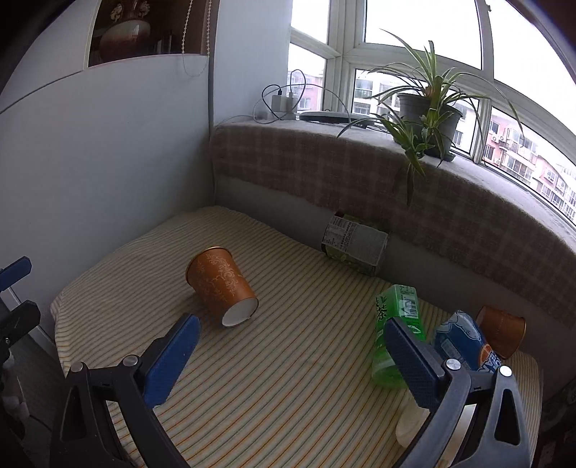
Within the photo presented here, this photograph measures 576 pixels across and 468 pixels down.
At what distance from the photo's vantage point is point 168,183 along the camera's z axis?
0.459 m

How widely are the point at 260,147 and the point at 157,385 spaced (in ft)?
1.462

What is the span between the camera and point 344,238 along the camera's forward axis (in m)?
0.329

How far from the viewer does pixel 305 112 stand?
59.8cm

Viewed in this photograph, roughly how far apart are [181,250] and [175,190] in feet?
0.684

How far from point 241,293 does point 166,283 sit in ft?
0.496

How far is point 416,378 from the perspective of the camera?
0.066 metres

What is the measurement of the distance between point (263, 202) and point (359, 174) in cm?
23.5

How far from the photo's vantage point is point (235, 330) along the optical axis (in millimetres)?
254

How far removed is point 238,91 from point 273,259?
471 millimetres

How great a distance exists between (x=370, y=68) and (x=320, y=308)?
112.4 centimetres

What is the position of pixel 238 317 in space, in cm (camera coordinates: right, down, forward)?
(-6.2, 8.1, 25.0)

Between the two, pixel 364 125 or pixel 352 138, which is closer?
pixel 352 138

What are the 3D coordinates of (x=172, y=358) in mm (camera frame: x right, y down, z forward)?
(-49, 45, 74)

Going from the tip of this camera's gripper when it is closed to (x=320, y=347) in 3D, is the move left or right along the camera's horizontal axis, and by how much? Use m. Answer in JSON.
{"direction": "right", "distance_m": 0.035}

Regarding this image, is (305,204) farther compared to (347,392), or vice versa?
(305,204)

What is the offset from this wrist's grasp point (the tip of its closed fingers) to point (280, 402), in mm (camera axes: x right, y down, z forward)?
(-10, 119, 57)

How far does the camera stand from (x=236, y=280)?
0.249m

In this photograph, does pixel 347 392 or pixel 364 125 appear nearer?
pixel 347 392

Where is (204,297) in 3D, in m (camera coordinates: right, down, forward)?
(-0.102, 0.057, 0.246)

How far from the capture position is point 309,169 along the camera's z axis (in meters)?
0.381

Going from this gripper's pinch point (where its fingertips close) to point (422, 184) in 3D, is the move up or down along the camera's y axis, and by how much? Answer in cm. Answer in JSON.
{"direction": "up", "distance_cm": 13.2}

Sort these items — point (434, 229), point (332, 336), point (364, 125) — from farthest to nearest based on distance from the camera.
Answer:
point (364, 125) → point (434, 229) → point (332, 336)

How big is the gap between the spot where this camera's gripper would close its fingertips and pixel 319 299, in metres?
0.182

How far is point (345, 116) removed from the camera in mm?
537

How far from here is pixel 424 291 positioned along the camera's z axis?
0.343 metres

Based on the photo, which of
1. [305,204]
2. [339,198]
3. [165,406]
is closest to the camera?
[165,406]
